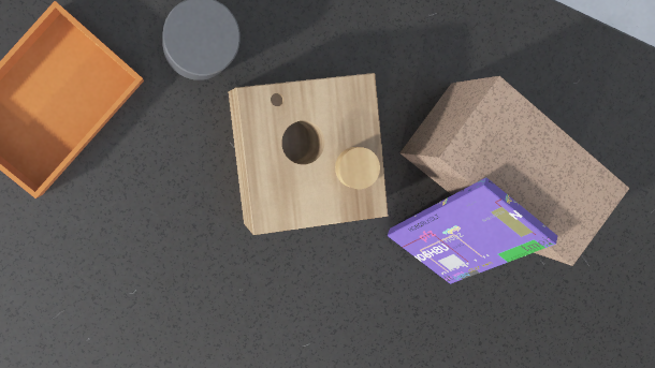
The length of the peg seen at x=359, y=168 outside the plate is 9 millimeters.
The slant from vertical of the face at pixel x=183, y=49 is 90°.
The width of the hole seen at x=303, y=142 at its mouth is 25 millimeters.
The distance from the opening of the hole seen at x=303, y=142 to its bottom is 37 millimeters.
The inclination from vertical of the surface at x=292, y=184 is 90°.
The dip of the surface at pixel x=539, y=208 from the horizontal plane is 0°.
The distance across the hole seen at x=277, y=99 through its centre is 8 millimeters.
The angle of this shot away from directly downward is 15°.
